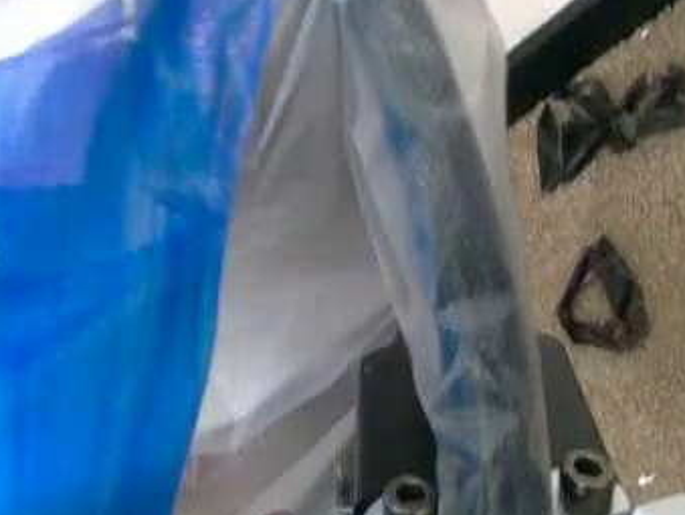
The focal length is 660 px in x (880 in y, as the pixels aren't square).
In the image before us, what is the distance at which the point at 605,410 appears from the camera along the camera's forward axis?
0.428 meters

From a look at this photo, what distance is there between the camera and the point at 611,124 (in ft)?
1.593

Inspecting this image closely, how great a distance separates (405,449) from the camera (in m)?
0.102

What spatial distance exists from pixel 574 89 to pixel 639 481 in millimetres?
233

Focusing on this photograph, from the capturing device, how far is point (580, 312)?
0.460 m

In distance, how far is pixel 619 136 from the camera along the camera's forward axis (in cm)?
47.9

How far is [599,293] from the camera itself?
1.490ft

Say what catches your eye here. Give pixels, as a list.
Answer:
- bag (443, 295)

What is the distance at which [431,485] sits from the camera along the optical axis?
9.4cm

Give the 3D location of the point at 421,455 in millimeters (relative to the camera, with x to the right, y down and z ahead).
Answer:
(12, 23, 101)

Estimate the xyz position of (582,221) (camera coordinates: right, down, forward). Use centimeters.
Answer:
(17.8, -2.0, 47.9)

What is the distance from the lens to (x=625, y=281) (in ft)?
1.459
